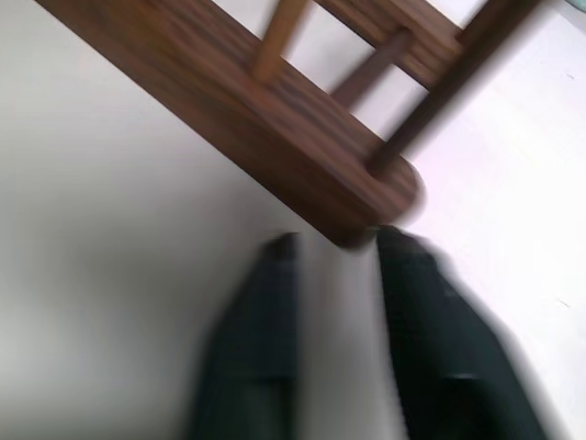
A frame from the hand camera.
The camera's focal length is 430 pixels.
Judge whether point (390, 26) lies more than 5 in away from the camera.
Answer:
yes
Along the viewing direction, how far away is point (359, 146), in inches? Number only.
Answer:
4.3
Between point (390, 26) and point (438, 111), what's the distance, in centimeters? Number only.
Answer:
10.4
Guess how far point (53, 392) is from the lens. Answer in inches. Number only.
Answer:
3.0
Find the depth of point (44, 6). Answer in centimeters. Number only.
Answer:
11.9
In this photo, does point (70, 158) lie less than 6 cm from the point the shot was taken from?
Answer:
no
